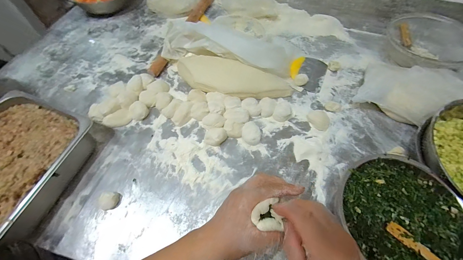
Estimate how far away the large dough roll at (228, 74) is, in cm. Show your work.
Edges: (177, 67), (293, 90)
Actual size ~ 37.0 cm
Apparent size = sqrt((293 - 177)**2 + (90 - 67)**2) = 118 px
Focal length ~ 210 px
Distance = focal length * actual size / apparent size = 210 * 37.0 / 118 = 65.8 cm
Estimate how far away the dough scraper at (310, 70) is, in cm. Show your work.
Edges: (290, 67), (323, 78)
Actual size ~ 11.9 cm
Apparent size = sqrt((323 - 290)**2 + (78 - 67)**2) = 35 px
Distance = focal length * actual size / apparent size = 210 * 11.9 / 35 = 71.4 cm
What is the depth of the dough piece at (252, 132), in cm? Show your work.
Edges: (251, 121), (251, 145)
Actual size ~ 6.6 cm
Apparent size = 145 - 121 = 24 px
Distance = focal length * actual size / apparent size = 210 * 6.6 / 24 = 57.8 cm
